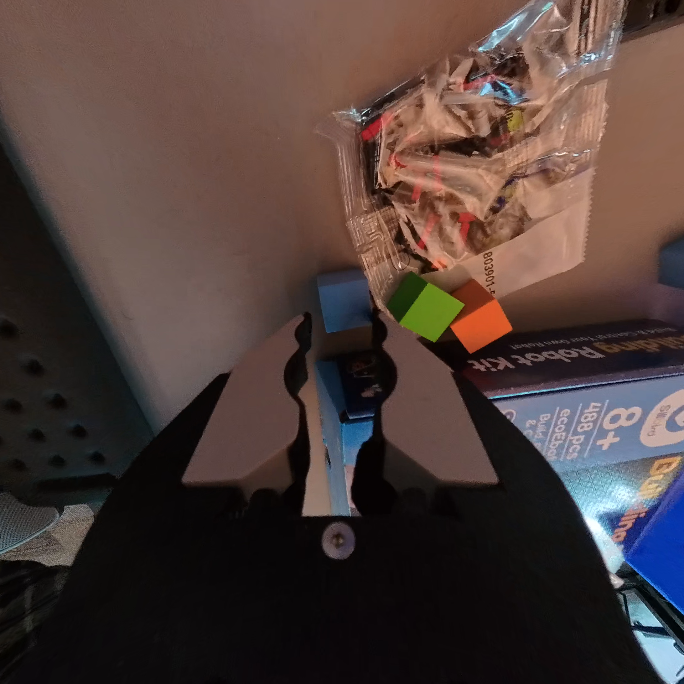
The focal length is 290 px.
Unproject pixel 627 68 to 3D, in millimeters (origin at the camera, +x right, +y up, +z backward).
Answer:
(134, 128, -135)

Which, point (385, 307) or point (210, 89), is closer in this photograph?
point (210, 89)

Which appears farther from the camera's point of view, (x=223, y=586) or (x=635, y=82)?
(x=635, y=82)

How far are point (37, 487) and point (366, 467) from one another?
0.210 m

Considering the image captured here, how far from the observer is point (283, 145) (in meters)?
0.133

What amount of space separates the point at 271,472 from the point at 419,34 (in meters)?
0.177

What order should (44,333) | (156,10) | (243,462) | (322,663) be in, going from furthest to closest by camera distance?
1. (44,333)
2. (156,10)
3. (243,462)
4. (322,663)

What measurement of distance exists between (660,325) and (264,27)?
0.894 ft

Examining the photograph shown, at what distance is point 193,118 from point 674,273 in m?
0.279

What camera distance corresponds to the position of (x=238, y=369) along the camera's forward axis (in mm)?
94

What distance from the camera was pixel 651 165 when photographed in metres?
0.155

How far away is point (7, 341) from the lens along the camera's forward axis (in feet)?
0.448

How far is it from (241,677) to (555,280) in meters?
0.220

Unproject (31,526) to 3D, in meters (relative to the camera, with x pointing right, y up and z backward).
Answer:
(-0.362, -0.215, -0.335)

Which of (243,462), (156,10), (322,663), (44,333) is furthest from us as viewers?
(44,333)

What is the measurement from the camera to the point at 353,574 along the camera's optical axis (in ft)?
0.149

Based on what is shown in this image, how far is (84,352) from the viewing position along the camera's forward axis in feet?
0.486

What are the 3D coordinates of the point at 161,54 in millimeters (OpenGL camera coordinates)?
(-72, 115, -115)

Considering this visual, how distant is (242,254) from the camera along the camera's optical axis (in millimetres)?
153

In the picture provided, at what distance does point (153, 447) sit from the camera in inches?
2.71

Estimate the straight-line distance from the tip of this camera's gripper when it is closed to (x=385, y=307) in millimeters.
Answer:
31

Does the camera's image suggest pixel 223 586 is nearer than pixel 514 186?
Yes

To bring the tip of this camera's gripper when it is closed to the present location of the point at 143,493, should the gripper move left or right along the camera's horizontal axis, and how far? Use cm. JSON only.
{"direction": "left", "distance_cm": 4.2}

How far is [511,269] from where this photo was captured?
0.544 feet

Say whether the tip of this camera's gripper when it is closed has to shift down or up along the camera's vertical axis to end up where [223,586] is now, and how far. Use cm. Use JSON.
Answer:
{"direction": "down", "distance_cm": 5.2}

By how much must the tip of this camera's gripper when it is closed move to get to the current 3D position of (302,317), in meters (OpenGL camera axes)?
(-0.018, -0.004, 0.029)

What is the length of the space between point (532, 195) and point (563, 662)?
0.172 m
